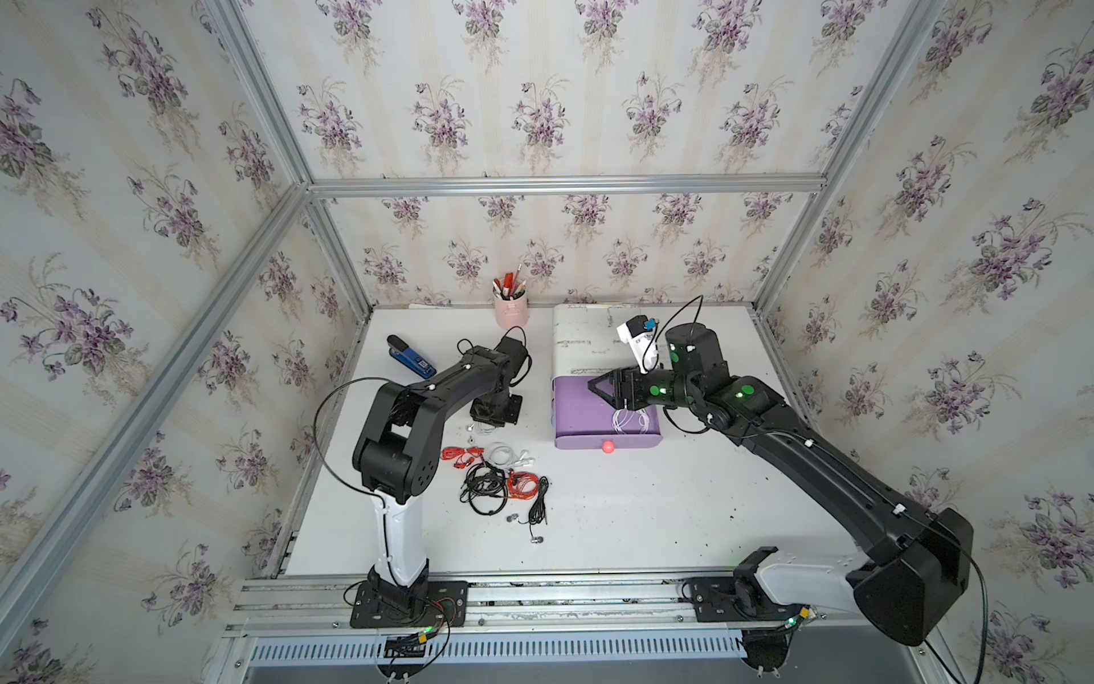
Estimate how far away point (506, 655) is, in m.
0.704
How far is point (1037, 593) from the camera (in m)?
0.583
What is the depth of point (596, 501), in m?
0.868
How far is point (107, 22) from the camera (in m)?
0.545
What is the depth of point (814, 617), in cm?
71.4
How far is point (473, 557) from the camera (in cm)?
85.0
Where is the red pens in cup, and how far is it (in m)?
(507, 288), 1.137 m
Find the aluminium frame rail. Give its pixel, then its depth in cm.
(319, 188), 95.3 cm
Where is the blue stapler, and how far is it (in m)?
(399, 349), 1.075 m
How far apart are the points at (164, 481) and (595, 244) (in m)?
0.987
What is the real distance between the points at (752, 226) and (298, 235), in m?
1.132
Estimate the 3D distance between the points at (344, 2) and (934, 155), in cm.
106.8
